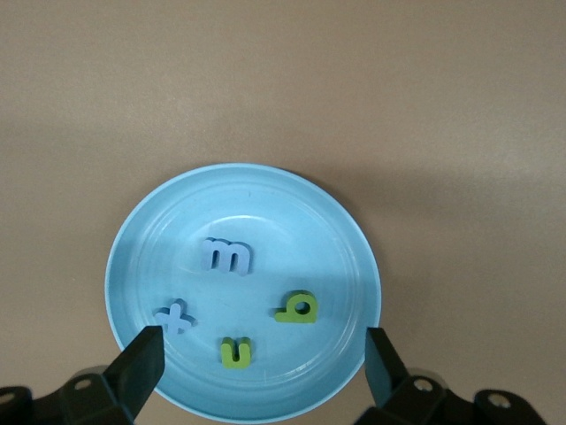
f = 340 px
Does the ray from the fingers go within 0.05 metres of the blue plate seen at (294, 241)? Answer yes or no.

Yes

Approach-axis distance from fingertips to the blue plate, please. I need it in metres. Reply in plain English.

Still 0.099 metres.

